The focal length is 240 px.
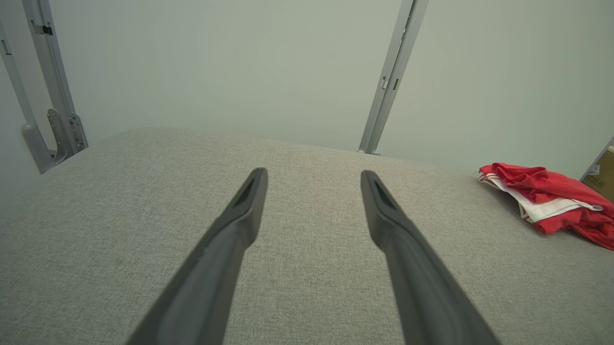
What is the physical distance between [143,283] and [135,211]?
95 mm

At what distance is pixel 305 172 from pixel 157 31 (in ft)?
1.628

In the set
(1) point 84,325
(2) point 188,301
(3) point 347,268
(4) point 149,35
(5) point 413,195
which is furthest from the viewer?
(4) point 149,35

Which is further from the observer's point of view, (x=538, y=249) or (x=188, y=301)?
(x=538, y=249)

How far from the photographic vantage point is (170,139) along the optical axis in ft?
1.332

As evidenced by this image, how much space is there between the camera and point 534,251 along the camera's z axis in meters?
0.305

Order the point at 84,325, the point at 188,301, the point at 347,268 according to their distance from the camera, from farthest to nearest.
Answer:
the point at 347,268, the point at 84,325, the point at 188,301

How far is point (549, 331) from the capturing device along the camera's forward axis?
21.6 cm

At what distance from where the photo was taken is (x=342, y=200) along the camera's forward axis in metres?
0.332

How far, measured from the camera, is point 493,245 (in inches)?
11.97

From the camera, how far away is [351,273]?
0.239 meters

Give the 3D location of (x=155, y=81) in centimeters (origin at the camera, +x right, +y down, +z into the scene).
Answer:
(-38.2, -21.6, 58.5)

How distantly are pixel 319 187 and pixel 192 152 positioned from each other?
213 millimetres

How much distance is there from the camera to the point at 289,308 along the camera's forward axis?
8.02 inches

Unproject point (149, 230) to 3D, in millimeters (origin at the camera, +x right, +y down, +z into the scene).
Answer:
(-163, 67, 240)

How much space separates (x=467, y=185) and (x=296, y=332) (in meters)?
0.410

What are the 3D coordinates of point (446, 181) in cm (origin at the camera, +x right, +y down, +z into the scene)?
(26.1, 2.7, 43.5)

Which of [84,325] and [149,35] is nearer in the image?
[84,325]

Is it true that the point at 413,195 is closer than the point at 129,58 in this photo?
Yes

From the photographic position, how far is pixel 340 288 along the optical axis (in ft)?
0.738

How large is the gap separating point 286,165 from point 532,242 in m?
0.378

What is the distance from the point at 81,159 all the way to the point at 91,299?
0.238 metres

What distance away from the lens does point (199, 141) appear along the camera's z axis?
0.416 m
